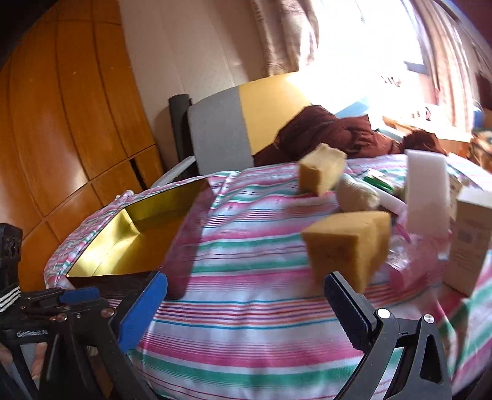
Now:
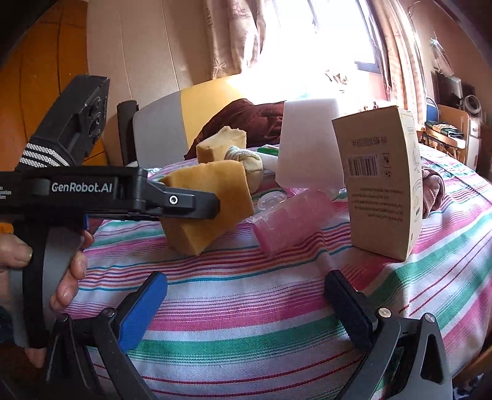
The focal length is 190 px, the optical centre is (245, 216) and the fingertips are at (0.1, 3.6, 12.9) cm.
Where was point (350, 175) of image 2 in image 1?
[457, 239]
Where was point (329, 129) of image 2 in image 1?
[440, 193]
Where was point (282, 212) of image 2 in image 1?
[415, 261]
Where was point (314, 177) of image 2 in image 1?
[427, 228]
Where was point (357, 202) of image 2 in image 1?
[455, 256]
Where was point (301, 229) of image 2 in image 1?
[421, 273]
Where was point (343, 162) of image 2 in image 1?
[454, 228]
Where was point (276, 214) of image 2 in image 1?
[412, 263]
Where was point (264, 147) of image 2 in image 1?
[368, 176]
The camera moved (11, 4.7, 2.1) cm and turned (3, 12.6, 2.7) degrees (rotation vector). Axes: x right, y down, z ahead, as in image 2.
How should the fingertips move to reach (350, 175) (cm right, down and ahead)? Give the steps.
In image 1: (457, 239)
Lens distortion: too large to triangulate
Depth by eye ≈ 11.3 cm
Right of the camera ≈ 7.2 cm
Down from the camera ≈ -2.8 cm
From the fingertips = (right, down, depth) − fingertips = (7.2, -2.8, 11.3) − (0.1, 3.6, 12.9) = (7.1, -6.4, -1.6) cm
Between the fingers? no
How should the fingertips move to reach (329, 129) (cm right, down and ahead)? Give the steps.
In image 1: (440, 193)
Lens distortion: significant, but it mostly cancels in the depth
Corrected for the turn = (440, 193) rotated by (-3, -12.6, -2.7) degrees = (368, 199)
Shift in y = 199 − 129 = 70 px
Pixels from centre = 199 − 216 = -17 px
Depth = (focal length × move down − pixels from centre × move ahead) ÷ shift = (190 × 4.7 − (-17) × 2.1) ÷ 70 = (893 − (-35.7)) ÷ 70 = 928.7 ÷ 70 = 13.3 cm
Right of the camera ≈ 6.9 cm
Down from the camera ≈ -7.2 cm
From the fingertips = (right, down, depth) − fingertips = (6.9, -7.2, 13.3) − (0.1, 3.6, 12.9) = (6.8, -10.8, 0.4) cm
Between the fingers? no
